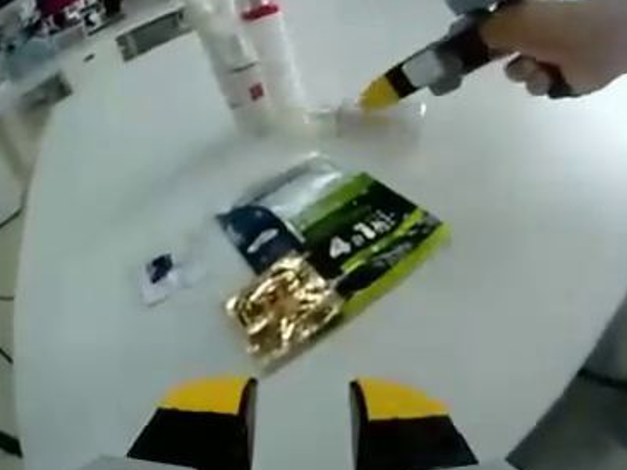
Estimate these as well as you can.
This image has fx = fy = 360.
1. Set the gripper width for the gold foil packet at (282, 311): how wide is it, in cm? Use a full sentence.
Edge to edge, the gold foil packet at (282, 311) spans 5.9 cm.
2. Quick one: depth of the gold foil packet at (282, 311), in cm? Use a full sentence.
In camera coordinates, the gold foil packet at (282, 311) has a depth of 21.4 cm.
